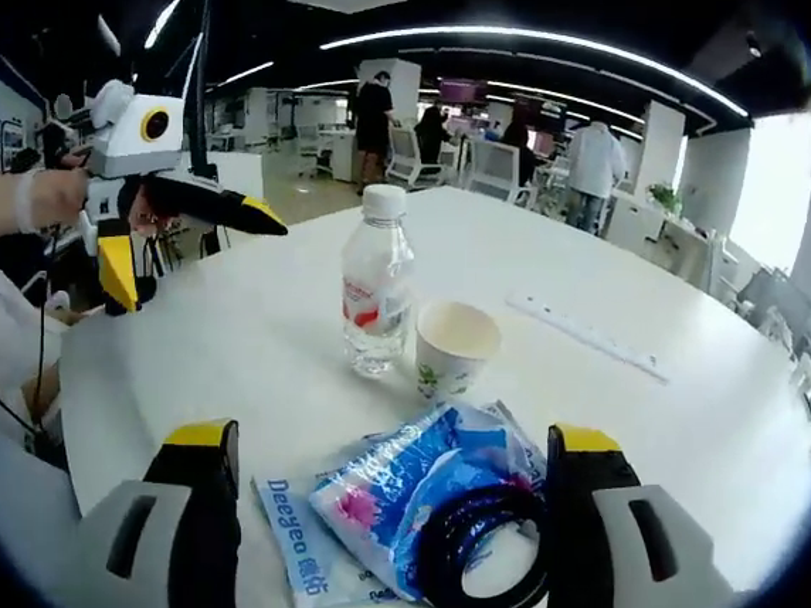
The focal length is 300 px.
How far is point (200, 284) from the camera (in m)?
0.400
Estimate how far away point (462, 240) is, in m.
0.606
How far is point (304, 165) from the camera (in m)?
4.342
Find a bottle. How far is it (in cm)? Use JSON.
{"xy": [376, 288], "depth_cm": 22.4}
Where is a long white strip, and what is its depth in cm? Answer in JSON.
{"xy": [589, 338], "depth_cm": 35.6}
